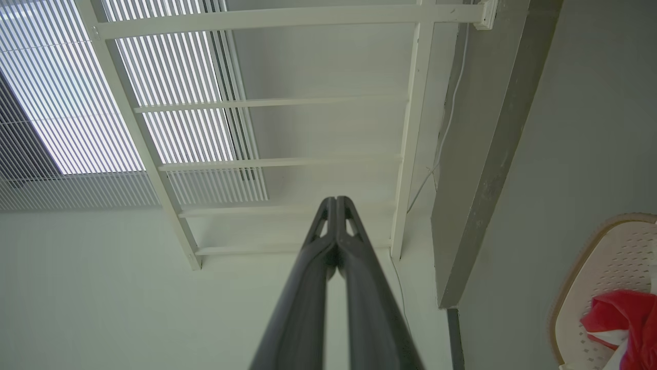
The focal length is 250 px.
[request] At which pixel can you see the basket, and how far away, in metres?
[reply] 590,273, 0.34 metres
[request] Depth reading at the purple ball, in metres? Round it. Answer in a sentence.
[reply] This image doesn't seem to have a purple ball in it.
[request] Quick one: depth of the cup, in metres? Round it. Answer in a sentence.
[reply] I can't tell, because I don't see any cup.
